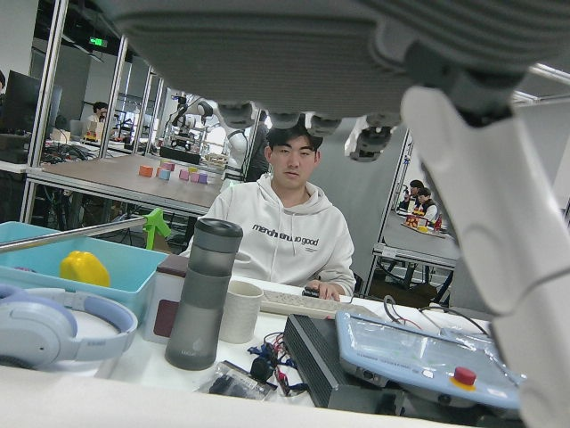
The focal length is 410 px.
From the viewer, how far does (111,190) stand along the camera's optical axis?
207.2 cm

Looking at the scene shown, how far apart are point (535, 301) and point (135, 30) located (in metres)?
0.093

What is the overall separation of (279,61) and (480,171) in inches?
1.87

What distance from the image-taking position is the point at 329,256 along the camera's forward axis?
1486mm

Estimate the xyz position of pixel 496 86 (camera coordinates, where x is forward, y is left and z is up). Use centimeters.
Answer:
(7.0, -3.6, 2.1)

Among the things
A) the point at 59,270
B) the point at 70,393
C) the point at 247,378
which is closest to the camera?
the point at 70,393

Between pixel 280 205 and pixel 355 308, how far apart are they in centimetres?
57.6

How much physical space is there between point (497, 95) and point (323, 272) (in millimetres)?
1434

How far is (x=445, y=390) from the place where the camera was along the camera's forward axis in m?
0.566

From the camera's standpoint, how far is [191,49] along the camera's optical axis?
0.089 meters

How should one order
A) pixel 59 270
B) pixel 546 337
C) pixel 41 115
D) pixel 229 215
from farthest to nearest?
pixel 41 115 → pixel 229 215 → pixel 59 270 → pixel 546 337

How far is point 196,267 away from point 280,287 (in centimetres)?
54.7

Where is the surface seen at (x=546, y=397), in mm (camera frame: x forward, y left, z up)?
(75, -47, -34)

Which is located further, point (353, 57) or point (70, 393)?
point (70, 393)

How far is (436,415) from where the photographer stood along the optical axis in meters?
0.573

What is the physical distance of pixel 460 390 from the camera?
22.39 inches

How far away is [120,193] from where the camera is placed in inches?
81.91

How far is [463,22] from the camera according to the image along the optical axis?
65 millimetres

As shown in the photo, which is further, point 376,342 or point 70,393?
point 376,342

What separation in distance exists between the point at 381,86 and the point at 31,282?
66.2 cm

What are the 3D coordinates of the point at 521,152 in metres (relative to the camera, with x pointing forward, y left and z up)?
(0.072, -0.041, 0.011)

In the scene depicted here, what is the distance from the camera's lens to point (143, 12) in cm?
7.9

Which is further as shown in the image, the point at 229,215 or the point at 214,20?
the point at 229,215
